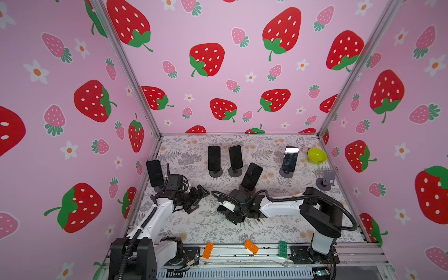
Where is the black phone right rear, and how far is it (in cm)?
(291, 154), 96.2 cm
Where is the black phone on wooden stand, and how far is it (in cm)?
(250, 179), 102.2 cm
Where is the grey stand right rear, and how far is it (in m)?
(286, 174), 1.022 m
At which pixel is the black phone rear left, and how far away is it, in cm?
(214, 155), 95.2 cm
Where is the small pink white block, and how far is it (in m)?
(305, 149), 1.120 m
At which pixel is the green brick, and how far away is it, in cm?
(283, 245), 76.8 cm
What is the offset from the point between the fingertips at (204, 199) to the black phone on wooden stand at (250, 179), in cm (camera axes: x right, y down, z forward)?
24.8, -7.1, 17.0
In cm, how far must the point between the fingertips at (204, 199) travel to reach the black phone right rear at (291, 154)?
53.5
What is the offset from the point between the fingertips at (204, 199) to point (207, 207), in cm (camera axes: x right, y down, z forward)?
0.9, 5.2, 4.8
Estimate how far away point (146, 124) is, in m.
1.145
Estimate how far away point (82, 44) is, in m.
0.635
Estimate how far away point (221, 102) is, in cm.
107.8
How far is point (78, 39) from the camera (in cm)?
61.6
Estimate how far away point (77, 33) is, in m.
0.680
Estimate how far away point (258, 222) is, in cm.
84.6
